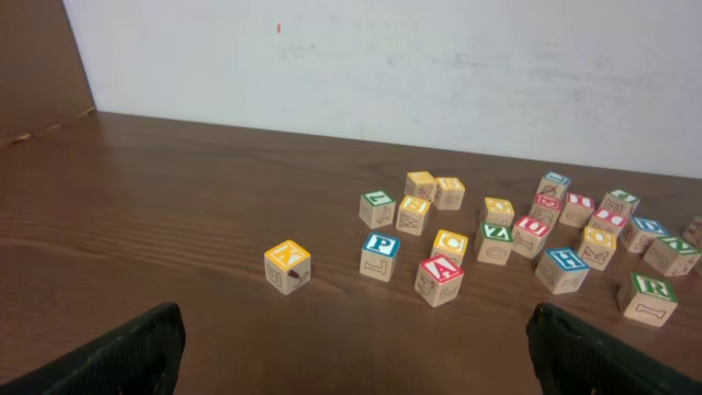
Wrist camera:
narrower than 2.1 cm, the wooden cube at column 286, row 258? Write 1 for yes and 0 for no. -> 0
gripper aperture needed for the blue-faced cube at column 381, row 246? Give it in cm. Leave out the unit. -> 3.1
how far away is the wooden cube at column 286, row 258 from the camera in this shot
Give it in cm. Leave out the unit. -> 30.6
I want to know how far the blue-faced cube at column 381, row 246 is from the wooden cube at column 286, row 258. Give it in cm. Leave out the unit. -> 8.6
